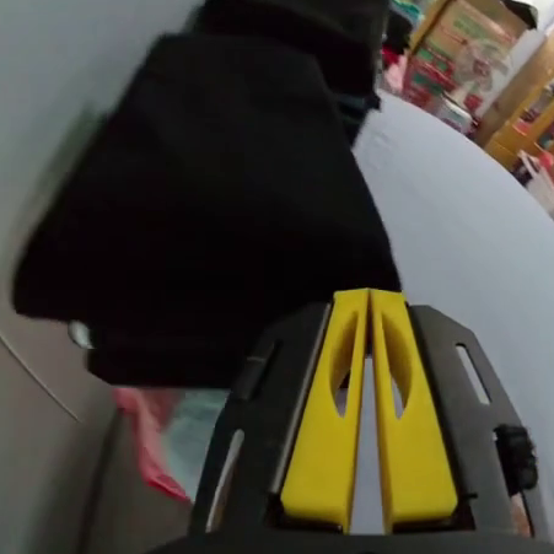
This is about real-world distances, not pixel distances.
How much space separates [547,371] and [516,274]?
26.1cm

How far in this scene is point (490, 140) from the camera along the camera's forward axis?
3.222 meters

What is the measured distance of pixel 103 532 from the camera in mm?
820

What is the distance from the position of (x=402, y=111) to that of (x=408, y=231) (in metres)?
0.630

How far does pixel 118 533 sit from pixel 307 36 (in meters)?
1.307

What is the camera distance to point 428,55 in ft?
8.846

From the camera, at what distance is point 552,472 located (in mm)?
422

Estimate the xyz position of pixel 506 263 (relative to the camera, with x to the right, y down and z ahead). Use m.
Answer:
(0.555, -0.041, 0.721)

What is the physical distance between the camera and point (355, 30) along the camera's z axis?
55.0cm

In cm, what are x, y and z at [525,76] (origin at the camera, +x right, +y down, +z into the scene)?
(263.5, -238.6, 288.1)

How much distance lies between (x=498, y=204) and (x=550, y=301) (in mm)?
348

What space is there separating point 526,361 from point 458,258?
26.2 centimetres

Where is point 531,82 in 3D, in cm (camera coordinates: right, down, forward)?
(261.3, -223.6, 276.7)

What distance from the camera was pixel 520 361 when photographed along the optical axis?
21.68 inches

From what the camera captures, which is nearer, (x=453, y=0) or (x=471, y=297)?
(x=471, y=297)

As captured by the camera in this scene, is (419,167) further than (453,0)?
No

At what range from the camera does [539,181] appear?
8.369 ft

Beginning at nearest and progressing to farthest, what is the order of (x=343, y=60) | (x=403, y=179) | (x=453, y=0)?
(x=343, y=60) < (x=403, y=179) < (x=453, y=0)

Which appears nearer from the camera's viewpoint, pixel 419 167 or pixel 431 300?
pixel 431 300

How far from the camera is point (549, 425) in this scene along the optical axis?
47.9 centimetres

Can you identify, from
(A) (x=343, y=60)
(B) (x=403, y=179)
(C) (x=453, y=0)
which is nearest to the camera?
(A) (x=343, y=60)

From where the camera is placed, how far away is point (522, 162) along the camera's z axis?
2.972m

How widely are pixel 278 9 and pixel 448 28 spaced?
303.6 cm
